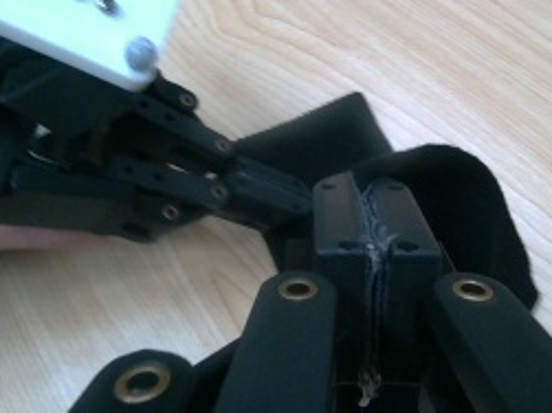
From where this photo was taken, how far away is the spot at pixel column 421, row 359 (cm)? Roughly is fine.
The camera is 8 cm from the spot at pixel column 421, row 359.

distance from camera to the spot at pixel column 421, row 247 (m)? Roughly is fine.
It's roughly 0.08 m from the lens.

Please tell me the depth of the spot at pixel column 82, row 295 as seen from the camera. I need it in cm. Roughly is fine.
I'd say 22 cm.

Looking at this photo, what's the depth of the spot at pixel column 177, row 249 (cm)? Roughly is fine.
It's roughly 23 cm from the lens.

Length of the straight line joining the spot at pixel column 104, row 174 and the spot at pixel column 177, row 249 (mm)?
Best guess: 78 mm.

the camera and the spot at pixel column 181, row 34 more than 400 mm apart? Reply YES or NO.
NO

